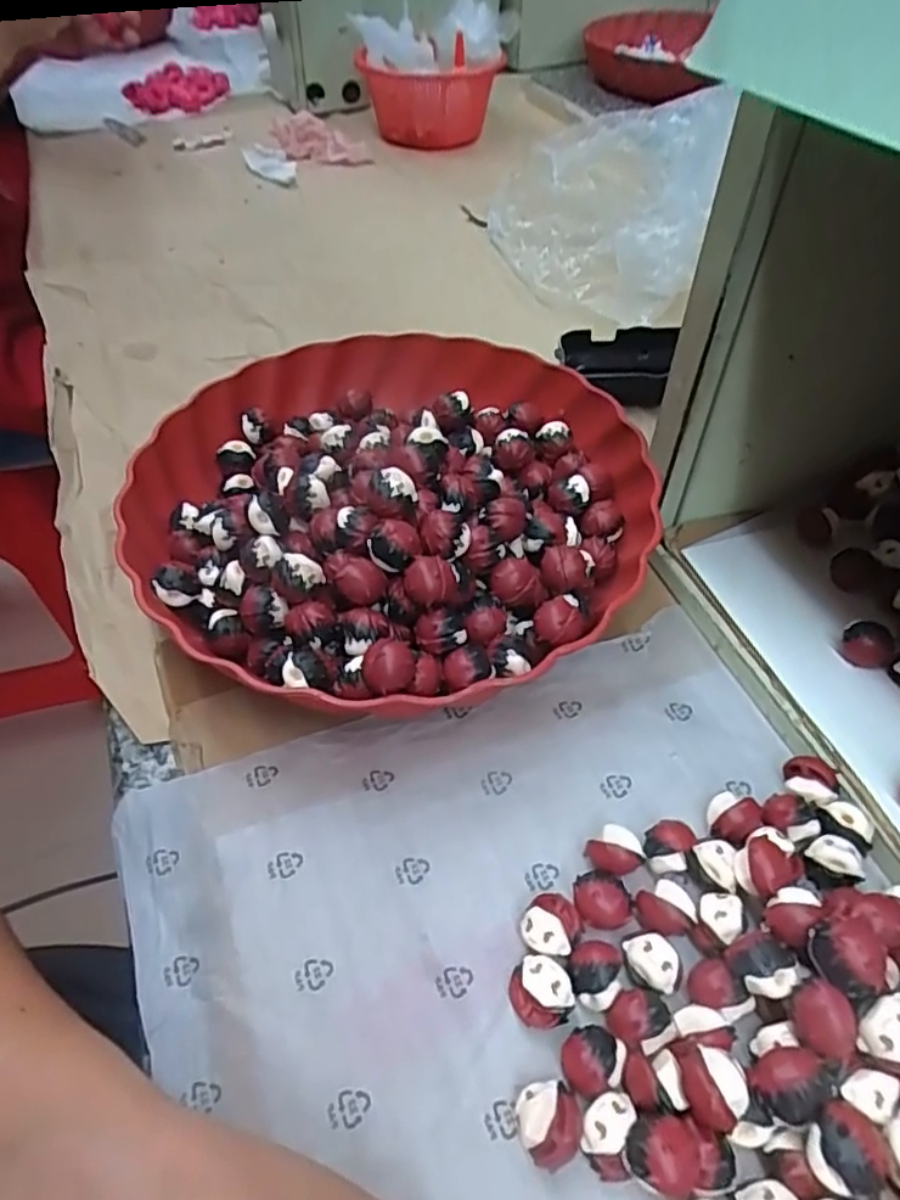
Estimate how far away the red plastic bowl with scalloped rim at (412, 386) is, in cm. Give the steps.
Edge pixels: (116, 523), (660, 523)
Real span ≈ 25.6 cm
Span in the image = 660 − 116 = 544 px
Focal length ≈ 720 px
Distance = focal length × real span / span in the image = 720 × 25.6 / 544 = 33.9 cm
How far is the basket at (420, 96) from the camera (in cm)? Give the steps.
Edge pixels: (354, 63), (505, 63)
Real span ≈ 14.5 cm
Span in the image = 505 − 354 = 151 px
Distance = focal length × real span / span in the image = 720 × 14.5 / 151 = 69.1 cm
